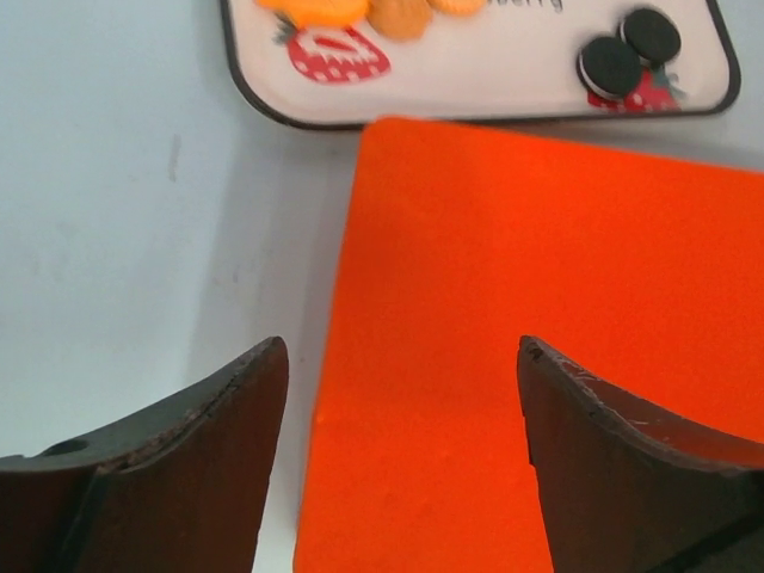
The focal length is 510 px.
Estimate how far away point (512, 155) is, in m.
0.240
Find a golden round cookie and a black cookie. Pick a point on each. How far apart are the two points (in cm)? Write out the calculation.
Golden round cookie: at (406, 29), depth ≈ 31.3 cm
Black cookie: at (610, 72), depth ≈ 34.1 cm
Gap in the image plane ≈ 13.7 cm
Depth gap = 34.1 − 31.3 = 2.8 cm
Total distance = √(gap in the image plane² + depth gap²) = √(13.7² + 2.8²) = 14.0 cm
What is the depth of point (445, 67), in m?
0.319
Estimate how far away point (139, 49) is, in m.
0.273
